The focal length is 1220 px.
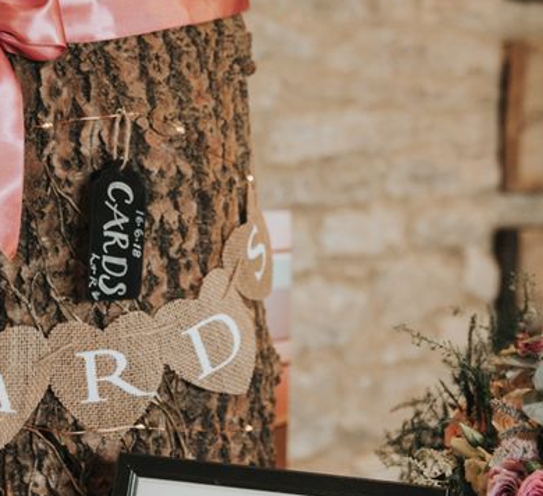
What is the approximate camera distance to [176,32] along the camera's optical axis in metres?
1.14

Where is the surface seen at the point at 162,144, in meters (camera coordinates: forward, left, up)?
(1.14, 0.10, 0.10)

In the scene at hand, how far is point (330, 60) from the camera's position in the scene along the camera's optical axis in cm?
248

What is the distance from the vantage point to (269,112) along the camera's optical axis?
2.39m

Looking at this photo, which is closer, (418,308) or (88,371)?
(88,371)

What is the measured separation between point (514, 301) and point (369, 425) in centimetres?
133

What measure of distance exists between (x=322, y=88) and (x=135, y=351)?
1.43 metres

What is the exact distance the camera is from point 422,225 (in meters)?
2.69

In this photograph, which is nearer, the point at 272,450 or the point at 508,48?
the point at 272,450

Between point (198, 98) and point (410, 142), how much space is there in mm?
1532

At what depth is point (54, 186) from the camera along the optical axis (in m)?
1.11

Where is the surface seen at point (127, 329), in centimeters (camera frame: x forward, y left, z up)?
(113, 13, -8)

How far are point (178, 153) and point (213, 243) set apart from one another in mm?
94

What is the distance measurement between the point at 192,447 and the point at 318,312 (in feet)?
4.34

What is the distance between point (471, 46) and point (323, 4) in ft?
1.46

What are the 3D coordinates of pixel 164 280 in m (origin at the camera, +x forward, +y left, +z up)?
(1.15, 0.10, -0.03)

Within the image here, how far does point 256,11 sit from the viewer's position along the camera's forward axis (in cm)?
235

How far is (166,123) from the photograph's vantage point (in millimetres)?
1141

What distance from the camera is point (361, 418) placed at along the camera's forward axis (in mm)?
2585

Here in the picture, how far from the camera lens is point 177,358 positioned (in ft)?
3.78

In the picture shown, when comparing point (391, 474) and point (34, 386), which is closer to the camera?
point (34, 386)
